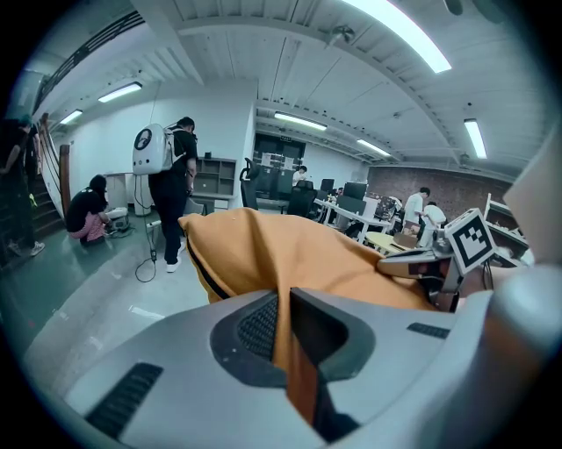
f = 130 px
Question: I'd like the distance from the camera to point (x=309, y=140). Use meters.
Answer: 4.082m

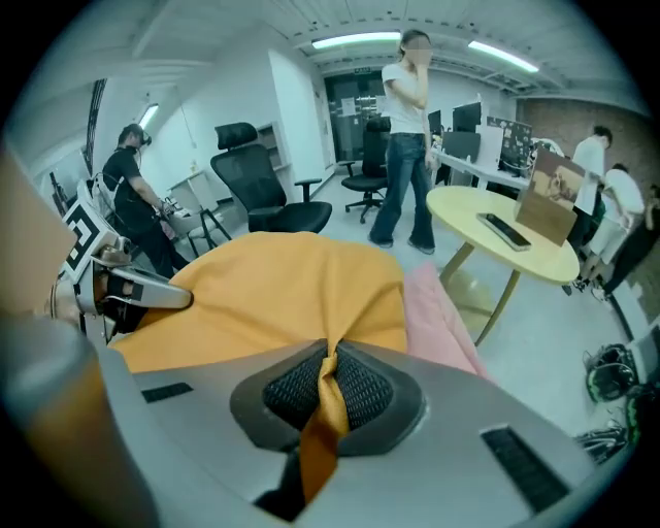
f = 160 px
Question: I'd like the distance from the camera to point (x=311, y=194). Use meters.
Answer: 2.673m

